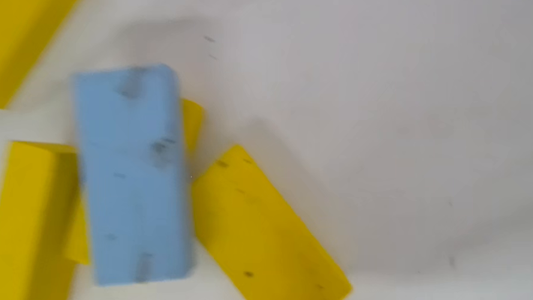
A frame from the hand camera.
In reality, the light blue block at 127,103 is 32 mm wide.
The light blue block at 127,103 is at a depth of 120 mm.
